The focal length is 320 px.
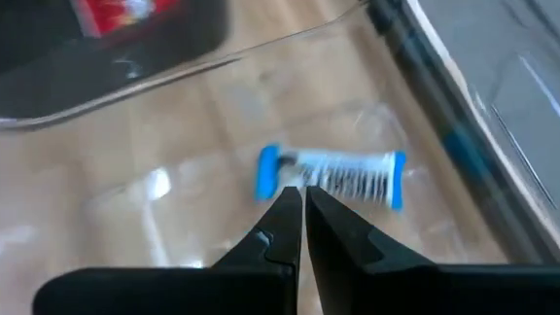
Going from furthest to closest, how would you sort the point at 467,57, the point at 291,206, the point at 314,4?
the point at 314,4, the point at 467,57, the point at 291,206

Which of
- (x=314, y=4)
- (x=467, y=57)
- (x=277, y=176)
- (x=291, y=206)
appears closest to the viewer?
(x=291, y=206)

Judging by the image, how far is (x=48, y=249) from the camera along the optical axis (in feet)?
0.667

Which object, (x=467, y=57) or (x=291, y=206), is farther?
(x=467, y=57)

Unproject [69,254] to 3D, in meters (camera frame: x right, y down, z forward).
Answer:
(-0.135, 0.062, 0.202)

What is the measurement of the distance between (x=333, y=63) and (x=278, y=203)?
174 mm

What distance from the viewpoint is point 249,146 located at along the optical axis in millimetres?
221

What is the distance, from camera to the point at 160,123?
8.90 inches

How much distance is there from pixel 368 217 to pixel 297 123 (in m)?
0.080

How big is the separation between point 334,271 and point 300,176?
125 mm

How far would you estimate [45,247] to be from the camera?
0.204m

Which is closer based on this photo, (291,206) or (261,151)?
(291,206)

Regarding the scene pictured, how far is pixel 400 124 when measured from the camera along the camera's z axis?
225 millimetres

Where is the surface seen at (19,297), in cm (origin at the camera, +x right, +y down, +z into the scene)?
(-16.1, 8.6, 19.6)

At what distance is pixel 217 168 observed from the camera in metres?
0.217

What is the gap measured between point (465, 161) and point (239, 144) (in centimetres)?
15.2

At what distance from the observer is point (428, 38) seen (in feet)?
0.737

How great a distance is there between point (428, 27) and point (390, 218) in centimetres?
14.1

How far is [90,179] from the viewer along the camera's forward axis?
215mm

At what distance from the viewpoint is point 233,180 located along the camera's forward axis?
0.705 ft

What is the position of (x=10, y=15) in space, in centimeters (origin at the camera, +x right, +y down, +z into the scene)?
(-21.7, -11.5, 25.0)

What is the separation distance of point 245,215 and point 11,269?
5.96 inches

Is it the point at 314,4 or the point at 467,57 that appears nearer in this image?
the point at 467,57
